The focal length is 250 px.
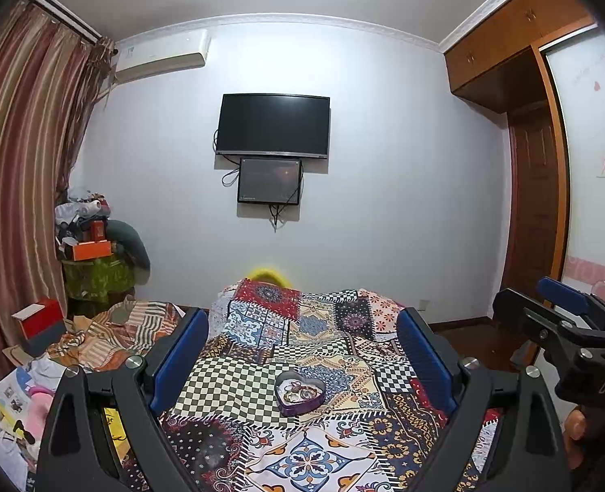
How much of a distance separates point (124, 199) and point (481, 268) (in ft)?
9.78

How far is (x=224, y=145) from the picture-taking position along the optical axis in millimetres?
1453

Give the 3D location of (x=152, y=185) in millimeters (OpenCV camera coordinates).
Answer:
(-1073, -425, 1517)

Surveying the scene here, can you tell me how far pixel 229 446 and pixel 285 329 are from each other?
20.36 inches

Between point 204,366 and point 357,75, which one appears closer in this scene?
point 204,366

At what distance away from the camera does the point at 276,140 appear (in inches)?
57.88

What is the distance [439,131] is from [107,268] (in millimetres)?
2549

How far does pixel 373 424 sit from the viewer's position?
32.7cm

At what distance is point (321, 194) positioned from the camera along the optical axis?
1.61 meters

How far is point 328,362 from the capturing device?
558 millimetres

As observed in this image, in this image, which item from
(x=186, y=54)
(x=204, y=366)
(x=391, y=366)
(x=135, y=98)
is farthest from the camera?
(x=135, y=98)

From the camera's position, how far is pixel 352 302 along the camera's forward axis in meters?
0.98

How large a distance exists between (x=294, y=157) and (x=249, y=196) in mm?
377

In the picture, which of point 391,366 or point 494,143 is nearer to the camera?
point 391,366

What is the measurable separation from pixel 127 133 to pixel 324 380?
80.84 inches

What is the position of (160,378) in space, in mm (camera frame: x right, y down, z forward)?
(-57, 53, 78)

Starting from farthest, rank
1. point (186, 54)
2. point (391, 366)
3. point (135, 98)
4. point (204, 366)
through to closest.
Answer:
point (135, 98) > point (186, 54) > point (391, 366) > point (204, 366)

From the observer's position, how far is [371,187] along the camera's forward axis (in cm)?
162.6

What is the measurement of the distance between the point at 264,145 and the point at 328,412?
1.47 metres

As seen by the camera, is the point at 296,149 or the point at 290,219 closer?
the point at 296,149

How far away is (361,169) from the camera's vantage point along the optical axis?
1602 millimetres

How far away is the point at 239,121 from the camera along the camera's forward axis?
143.5 cm

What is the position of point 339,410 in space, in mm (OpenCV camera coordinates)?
(65, 288, 366)
